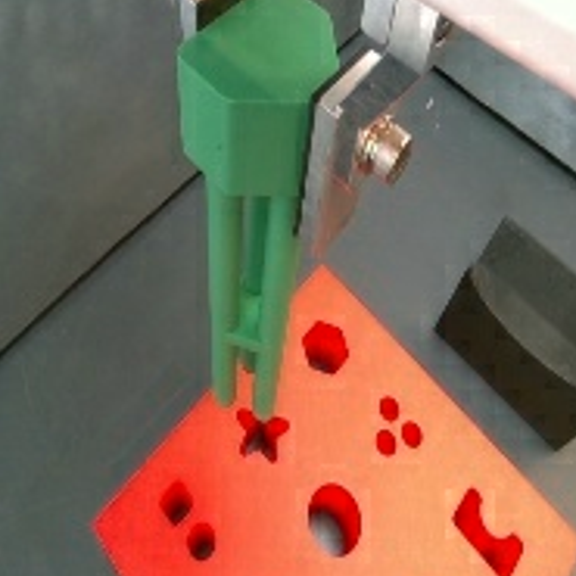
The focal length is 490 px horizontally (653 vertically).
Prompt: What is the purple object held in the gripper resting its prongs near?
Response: The held object is green, not purple, and its prongs are near the board with cutouts.

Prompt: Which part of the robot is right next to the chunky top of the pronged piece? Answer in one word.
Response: Gripper

Prompt: distance from the red block at (x=347, y=505) to the star cutout at (x=263, y=437)?
Response: Around 7.3 cm

Prompt: If I'm looking through this camera, how far away is the star cutout at (x=263, y=437)?
Response: Around 38.1 cm

Prompt: Tell me how far into the scene the red block at (x=347, y=505) sits, measured from the camera.
Response: Around 35.0 cm

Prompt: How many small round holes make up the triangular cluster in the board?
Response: Three holes

